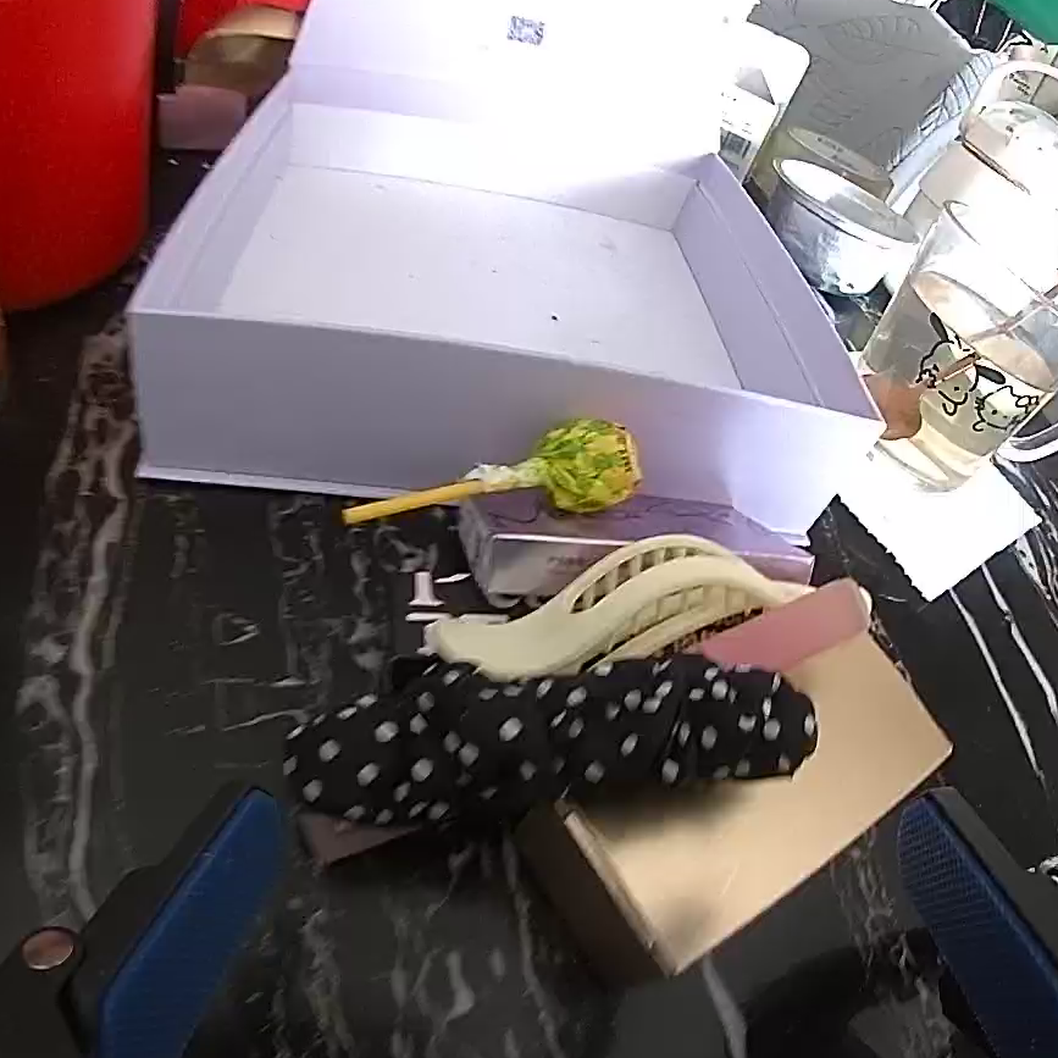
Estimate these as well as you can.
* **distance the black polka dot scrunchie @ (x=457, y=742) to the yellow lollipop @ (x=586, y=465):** 84mm
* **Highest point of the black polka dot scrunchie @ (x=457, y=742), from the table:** 65mm
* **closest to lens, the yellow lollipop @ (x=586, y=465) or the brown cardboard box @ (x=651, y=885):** The brown cardboard box
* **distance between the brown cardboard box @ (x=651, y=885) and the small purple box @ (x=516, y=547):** 82mm
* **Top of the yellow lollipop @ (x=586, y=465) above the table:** 47mm
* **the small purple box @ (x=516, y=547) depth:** 173mm
